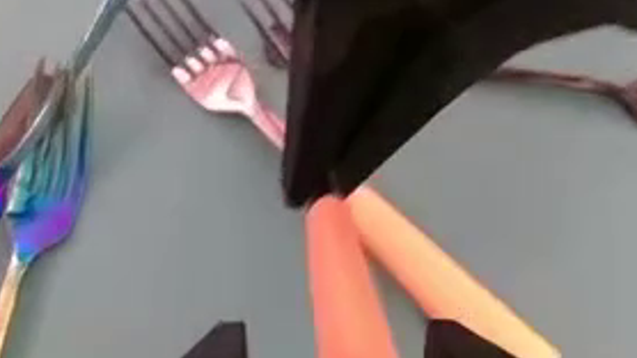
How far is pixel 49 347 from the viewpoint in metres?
0.242

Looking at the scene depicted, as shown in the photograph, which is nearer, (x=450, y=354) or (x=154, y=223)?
(x=450, y=354)

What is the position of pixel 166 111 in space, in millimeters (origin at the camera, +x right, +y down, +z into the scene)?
(-58, -25, 280)

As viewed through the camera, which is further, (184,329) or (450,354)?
(184,329)

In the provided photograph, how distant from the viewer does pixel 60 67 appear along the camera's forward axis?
10.96 inches

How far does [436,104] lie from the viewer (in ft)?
0.523

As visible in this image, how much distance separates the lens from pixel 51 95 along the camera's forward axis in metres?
0.269

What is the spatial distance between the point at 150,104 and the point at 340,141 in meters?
0.136

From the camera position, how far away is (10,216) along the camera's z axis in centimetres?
25.4

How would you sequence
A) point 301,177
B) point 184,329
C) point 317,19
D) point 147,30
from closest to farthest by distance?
point 317,19 < point 301,177 < point 184,329 < point 147,30

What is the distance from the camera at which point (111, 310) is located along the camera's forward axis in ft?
0.815

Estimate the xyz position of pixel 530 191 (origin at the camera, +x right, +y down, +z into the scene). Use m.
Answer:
(0.076, 0.005, 0.276)

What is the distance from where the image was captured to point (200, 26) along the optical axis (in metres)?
0.292

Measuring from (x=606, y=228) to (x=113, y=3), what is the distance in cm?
20.0

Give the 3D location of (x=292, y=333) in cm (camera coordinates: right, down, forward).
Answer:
(-0.9, 5.2, 24.9)

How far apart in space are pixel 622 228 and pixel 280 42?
14.2 centimetres

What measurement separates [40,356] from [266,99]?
123 mm

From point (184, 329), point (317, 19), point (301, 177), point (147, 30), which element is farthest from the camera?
point (147, 30)

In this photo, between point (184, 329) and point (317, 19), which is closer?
point (317, 19)

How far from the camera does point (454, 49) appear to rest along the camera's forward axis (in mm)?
151

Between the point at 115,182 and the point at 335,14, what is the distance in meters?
0.148

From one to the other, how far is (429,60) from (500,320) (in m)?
0.120

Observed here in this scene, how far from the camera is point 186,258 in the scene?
25.7 cm
